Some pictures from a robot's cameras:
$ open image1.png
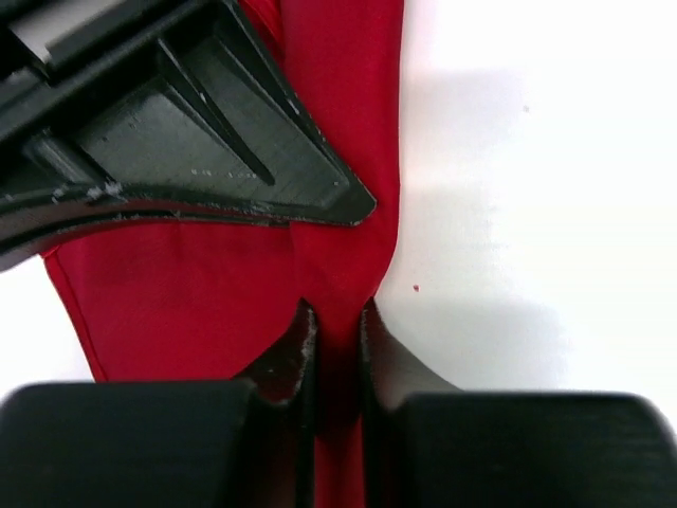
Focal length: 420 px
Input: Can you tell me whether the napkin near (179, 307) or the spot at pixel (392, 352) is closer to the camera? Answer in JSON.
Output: {"result": "spot at pixel (392, 352)"}
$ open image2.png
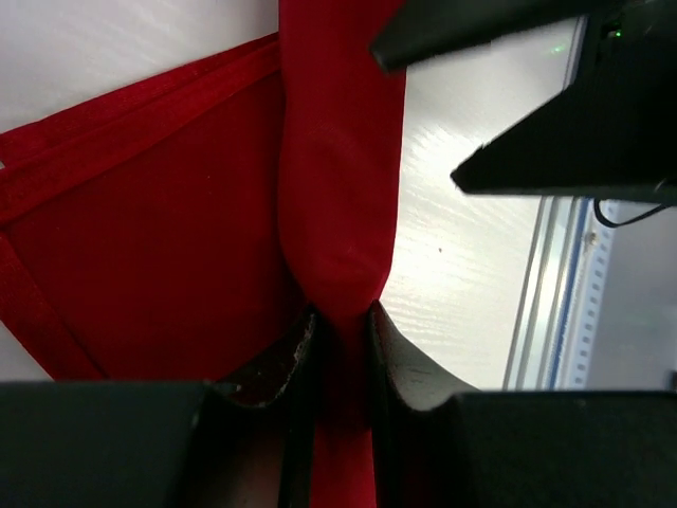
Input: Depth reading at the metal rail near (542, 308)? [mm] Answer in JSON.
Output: {"result_mm": 280}
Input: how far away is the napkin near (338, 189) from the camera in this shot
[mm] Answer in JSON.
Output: {"result_mm": 135}
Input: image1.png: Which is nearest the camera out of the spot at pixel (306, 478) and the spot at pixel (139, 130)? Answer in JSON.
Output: {"result": "spot at pixel (306, 478)"}
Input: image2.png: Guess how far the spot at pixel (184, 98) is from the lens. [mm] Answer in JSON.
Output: {"result_mm": 117}
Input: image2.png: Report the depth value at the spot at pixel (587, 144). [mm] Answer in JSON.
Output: {"result_mm": 131}
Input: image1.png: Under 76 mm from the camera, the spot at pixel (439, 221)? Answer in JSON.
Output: {"result": false}
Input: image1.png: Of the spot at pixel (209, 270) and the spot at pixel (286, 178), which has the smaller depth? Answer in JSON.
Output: {"result": "spot at pixel (286, 178)"}
